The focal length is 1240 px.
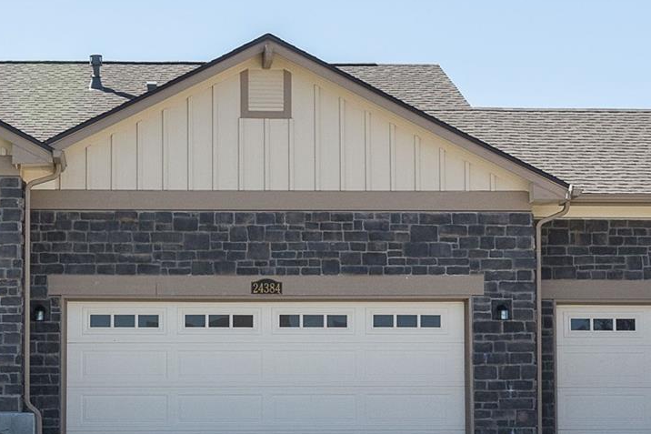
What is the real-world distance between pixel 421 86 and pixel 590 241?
17.0 ft

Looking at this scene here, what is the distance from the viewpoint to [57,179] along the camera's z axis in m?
15.5

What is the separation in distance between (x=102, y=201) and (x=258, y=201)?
2.00 meters

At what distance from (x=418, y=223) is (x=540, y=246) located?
1678 mm

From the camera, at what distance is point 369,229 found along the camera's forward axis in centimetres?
1611

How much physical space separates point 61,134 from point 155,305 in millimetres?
2486

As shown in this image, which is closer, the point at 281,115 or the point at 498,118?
the point at 281,115

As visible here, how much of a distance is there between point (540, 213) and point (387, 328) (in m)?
2.48

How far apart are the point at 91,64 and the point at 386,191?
689cm

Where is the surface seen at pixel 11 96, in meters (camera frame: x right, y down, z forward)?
(-4.77, -1.83, 18.49)

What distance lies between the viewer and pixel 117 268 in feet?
51.0

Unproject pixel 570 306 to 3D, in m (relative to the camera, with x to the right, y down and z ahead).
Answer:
(3.23, 1.19, 16.84)

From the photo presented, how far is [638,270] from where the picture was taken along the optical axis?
16950 millimetres

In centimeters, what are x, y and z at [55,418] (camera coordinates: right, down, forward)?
(-337, 253, 1519)

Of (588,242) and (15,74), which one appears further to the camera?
(15,74)

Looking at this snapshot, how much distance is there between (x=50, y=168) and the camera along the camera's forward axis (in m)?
14.9

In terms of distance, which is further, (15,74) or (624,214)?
(15,74)

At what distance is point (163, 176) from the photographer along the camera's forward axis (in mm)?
15729

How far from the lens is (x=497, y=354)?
53.1 ft

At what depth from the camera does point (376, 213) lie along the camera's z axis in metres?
16.2

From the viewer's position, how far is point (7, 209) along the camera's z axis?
14580mm
